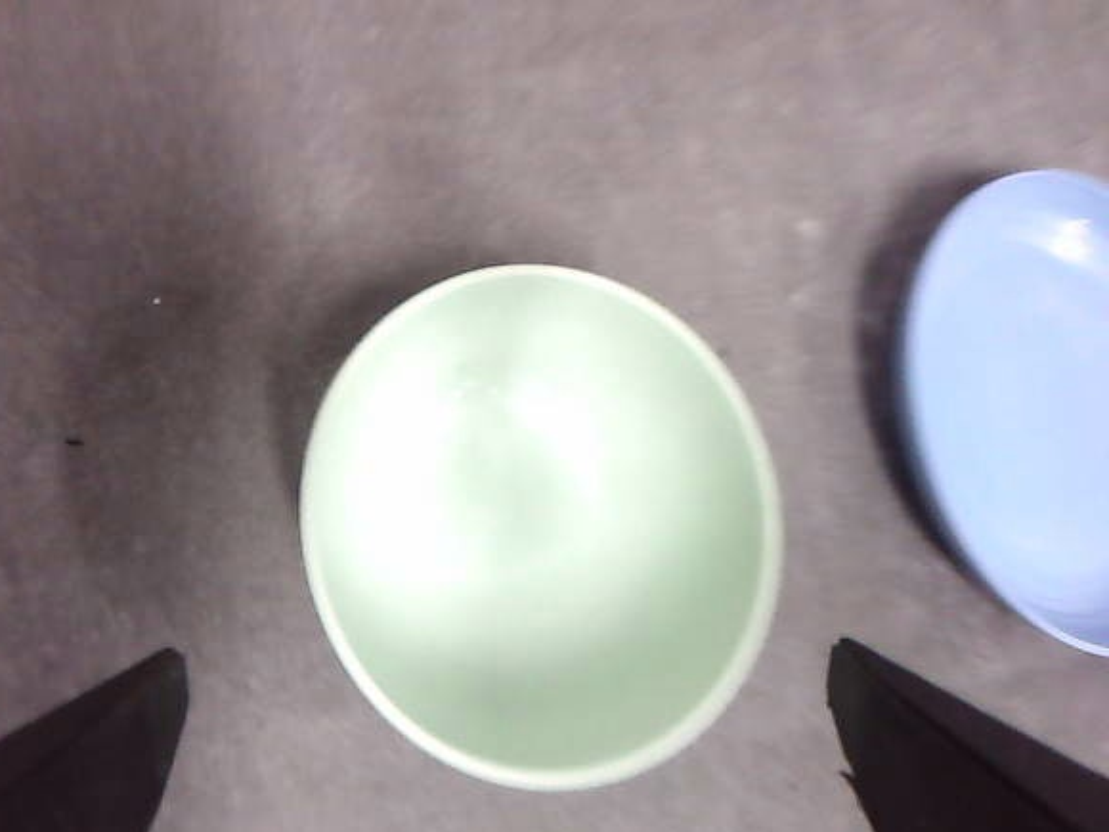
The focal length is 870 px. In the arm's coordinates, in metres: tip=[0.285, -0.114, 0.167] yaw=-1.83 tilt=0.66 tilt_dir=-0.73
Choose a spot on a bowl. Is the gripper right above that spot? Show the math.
Bowl: pixel (542, 521)
Going straight down, the gripper lands at: (383, 665)
Gap right in the image ≈ 0.057 m
Gap up in the image ≈ 0.044 m
Image right, in the arm's axes = (cos(yaw), sin(yaw)) = (cos(-1.83), sin(-1.83)) = (-0.256, -0.967)
Image up, in the arm's axes = (-sin(yaw), cos(yaw)) = (0.967, -0.256)
Move = gap right × image right + gap up × image up = 0.057 × (-0.256, -0.967) + 0.044 × (0.967, -0.256) = (0.028, -0.066) m
Target = tip + move = (0.285, -0.114) + (0.028, -0.066) = (0.313, -0.180) m
Distance to move = √(0.028² + (-0.066)²) = 0.072 m
Lined up (within 0.02 m)? 0.072 ≥ 0.02, so no
